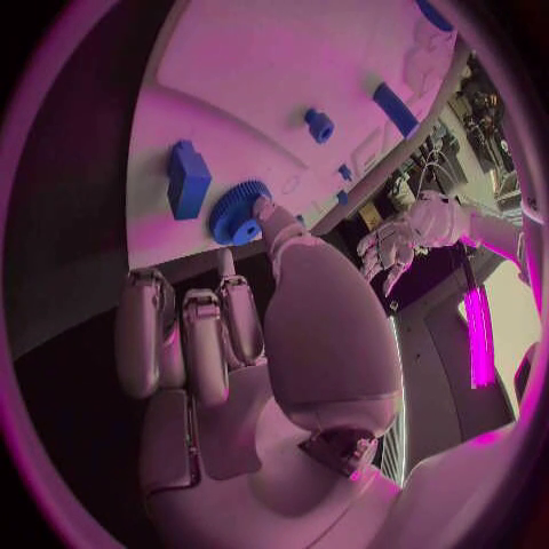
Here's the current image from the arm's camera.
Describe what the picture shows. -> A robot hand reaches toward a pale board holding several blue parts under pinkish-purple light, with another robotic hand visible to the right.
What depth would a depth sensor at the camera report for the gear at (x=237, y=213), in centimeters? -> 11.7 centimeters
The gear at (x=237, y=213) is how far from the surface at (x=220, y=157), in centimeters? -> 4.1 centimeters
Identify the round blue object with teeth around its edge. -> It is a blue gear.
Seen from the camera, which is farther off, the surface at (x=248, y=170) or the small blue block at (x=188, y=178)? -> The surface at (x=248, y=170)
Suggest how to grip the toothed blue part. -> Pinch it gently by its outer rim.
